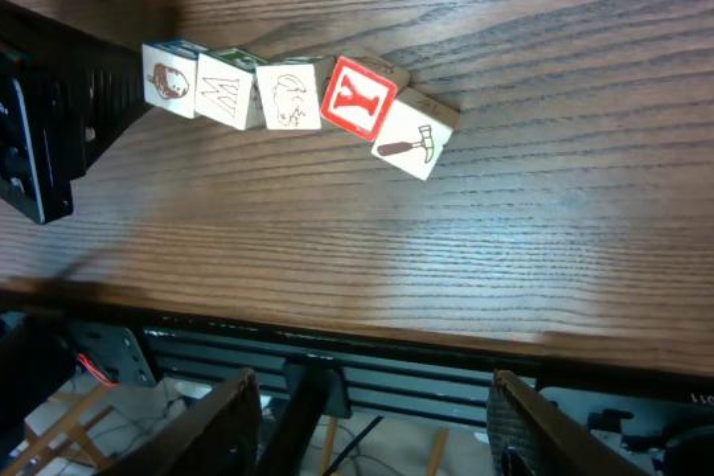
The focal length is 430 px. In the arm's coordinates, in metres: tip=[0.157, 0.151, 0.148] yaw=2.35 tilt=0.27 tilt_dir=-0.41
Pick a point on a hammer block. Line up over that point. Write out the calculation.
Hammer block: at (421, 123)
Spot straight below the gripper: (449, 155)
Offset right in the picture ≈ -0.011 m
Offset up in the picture ≈ 0.024 m
Picture right, in the arm's axes = (cos(yaw), sin(yaw)) = (cos(2.35), sin(2.35)) = (-0.703, 0.711)
Picture up, in the arm's axes = (-sin(yaw), cos(yaw)) = (-0.711, -0.703)
Move = offset right · picture right + offset up · picture up = -0.011 · (-0.703, 0.711) + 0.024 · (-0.711, -0.703) = (-0.009, -0.025) m
New position = tip + move = (0.157, 0.151) + (-0.009, -0.025) = (0.148, 0.126) m
Length of the move = √((-0.009)² + (-0.025)²) = 0.027 m
Lined up before moving (within 0.02 m)? 0.027 ≥ 0.02, so no
